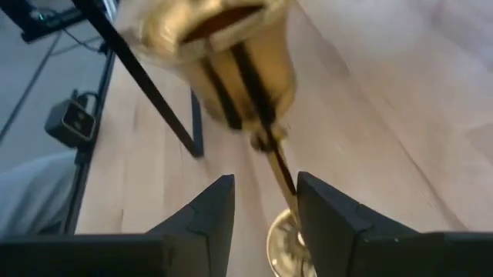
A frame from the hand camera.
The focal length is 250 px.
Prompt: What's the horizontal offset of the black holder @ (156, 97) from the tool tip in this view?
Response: left 0.081 m

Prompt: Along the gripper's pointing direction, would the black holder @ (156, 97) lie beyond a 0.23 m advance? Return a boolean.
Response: false

